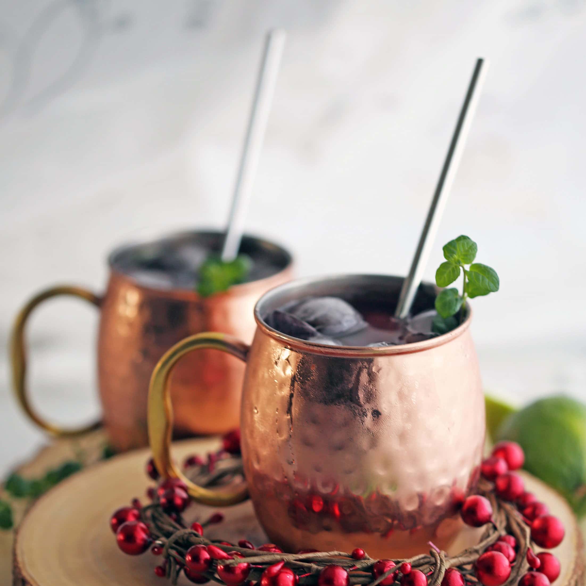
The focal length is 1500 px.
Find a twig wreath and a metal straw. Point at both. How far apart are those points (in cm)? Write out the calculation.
Twig wreath: at (352, 570), depth ~ 54.6 cm
Metal straw: at (441, 194), depth ~ 58.0 cm
Difference across the image ~ 14.7 cm
Depth difference = 58.0 - 54.6 = 3.4 cm
Straight-line distance = sqrt(difference across the image**2 + depth difference**2) = sqrt(14.7**2 + 3.4**2) = 15.1 cm
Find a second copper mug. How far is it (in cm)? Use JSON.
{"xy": [345, 430], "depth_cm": 54.3}
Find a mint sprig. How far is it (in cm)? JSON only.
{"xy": [469, 285], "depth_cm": 55.7}
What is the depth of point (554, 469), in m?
0.670
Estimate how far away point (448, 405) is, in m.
0.556
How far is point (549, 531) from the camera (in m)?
0.584
